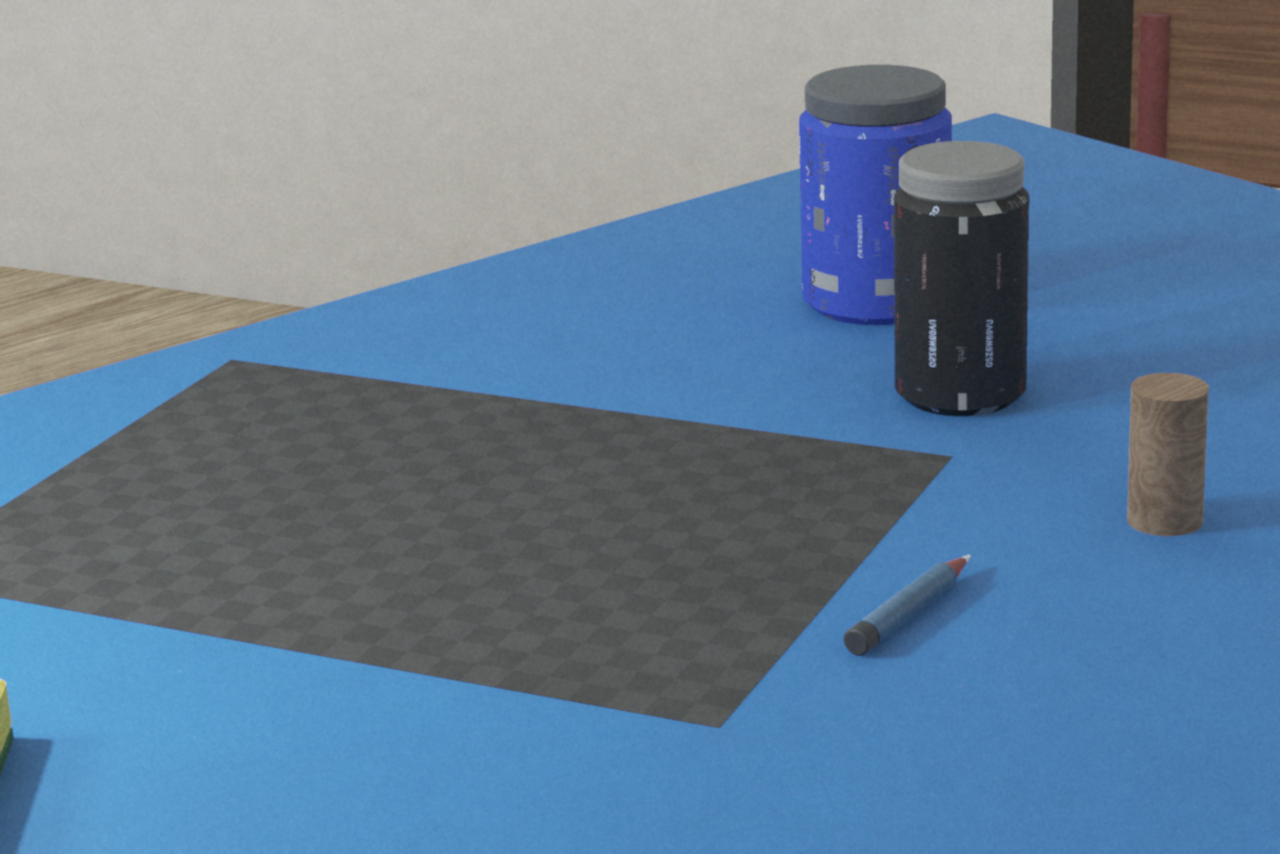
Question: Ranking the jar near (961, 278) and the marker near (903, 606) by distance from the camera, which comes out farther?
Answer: jar

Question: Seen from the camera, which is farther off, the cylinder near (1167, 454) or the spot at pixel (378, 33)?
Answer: spot at pixel (378, 33)

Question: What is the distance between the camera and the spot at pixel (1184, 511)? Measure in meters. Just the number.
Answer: 1.28

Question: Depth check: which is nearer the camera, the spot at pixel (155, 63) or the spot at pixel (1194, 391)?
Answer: spot at pixel (1194, 391)

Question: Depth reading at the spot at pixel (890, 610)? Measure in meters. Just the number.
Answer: 1.20

